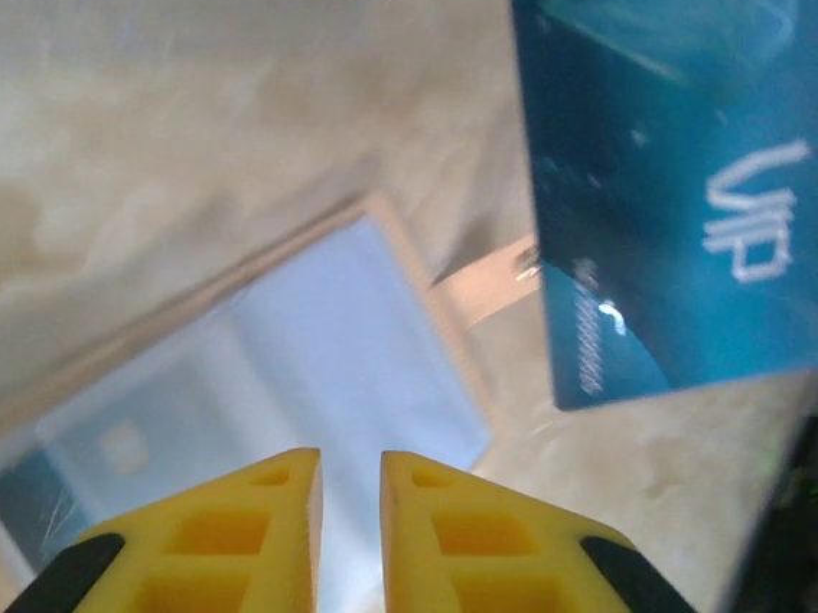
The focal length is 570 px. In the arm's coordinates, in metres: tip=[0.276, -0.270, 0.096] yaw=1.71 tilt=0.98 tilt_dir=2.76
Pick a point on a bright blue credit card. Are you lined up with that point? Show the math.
Bright blue credit card: at (668, 36)
Where the gripper would land if lowered vertically: (191, 476)
Offset right in the image ≈ 0.004 m
Offset up in the image ≈ 0.050 m
Image right, in the arm's axes = (cos(yaw), sin(yaw)) = (cos(1.71), sin(1.71)) = (-0.139, 0.990)
Image up, in the arm's axes = (-sin(yaw), cos(yaw)) = (-0.990, -0.139)
Move = offset right · image right + offset up · image up = 0.004 · (-0.139, 0.990) + 0.050 · (-0.990, -0.139) = (-0.050, -0.003) m
Goal = tip + move = (0.276, -0.270) + (-0.050, -0.003) = (0.226, -0.273) m
Length of the move = √((-0.050)² + (-0.003)²) = 0.050 m
Lined up (within 0.02 m)? 0.050 ≥ 0.02, so no
